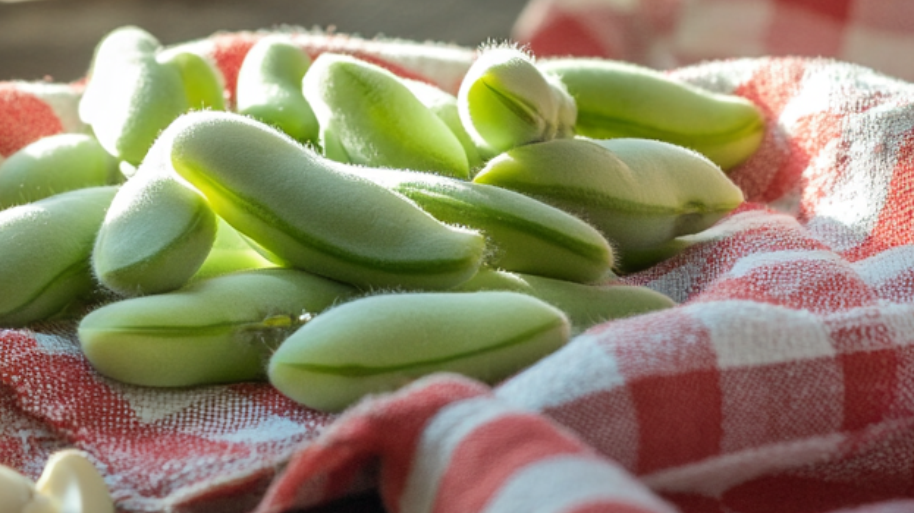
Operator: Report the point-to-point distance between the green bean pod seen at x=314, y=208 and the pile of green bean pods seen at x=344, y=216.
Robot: 0.007 m
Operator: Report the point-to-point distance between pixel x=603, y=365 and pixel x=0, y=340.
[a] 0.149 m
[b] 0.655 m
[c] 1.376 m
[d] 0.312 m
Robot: [a]
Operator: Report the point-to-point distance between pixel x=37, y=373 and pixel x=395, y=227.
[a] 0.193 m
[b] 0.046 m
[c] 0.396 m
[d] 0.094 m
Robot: [d]
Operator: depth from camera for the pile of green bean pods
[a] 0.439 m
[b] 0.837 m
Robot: [b]
